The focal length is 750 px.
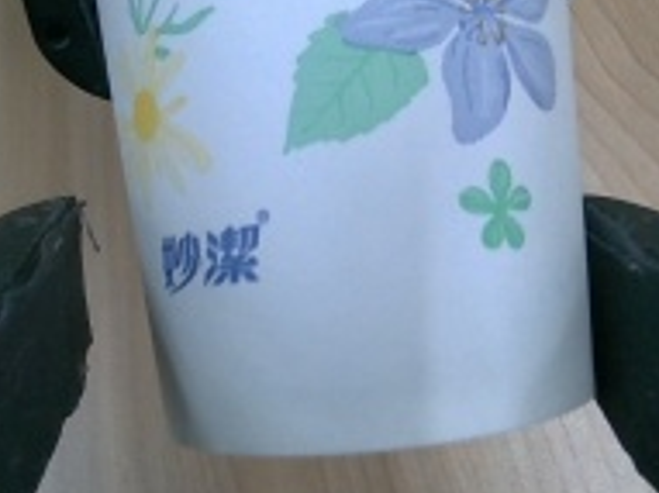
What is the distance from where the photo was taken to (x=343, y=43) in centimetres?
6.2

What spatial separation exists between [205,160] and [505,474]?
119 millimetres

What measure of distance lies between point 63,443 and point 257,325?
0.405 ft

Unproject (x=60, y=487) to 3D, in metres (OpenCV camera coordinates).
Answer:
(-0.064, 0.057, 0.175)

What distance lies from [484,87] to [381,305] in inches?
0.81

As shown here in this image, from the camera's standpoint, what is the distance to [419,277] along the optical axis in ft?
0.217

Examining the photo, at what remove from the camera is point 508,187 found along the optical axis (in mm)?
68

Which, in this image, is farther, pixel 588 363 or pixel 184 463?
pixel 184 463

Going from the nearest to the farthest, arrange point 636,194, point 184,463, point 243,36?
point 243,36
point 184,463
point 636,194

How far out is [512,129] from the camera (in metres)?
0.067

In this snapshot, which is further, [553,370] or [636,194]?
[636,194]

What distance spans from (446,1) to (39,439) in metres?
0.061

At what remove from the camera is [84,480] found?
0.576 feet

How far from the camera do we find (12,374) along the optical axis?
71 millimetres

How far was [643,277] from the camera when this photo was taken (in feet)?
0.263

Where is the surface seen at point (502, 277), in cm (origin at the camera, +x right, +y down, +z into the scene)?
(1.5, 0.3, 6.9)

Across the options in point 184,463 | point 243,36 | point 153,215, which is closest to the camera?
point 243,36

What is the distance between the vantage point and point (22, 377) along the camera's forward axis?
7.4cm

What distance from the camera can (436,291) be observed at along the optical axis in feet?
0.219

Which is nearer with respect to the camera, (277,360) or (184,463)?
(277,360)

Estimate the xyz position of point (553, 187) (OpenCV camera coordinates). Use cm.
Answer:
(2.1, -0.6, 7.2)

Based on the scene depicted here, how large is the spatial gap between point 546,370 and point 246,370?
0.030m

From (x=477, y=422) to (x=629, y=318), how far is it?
20 mm
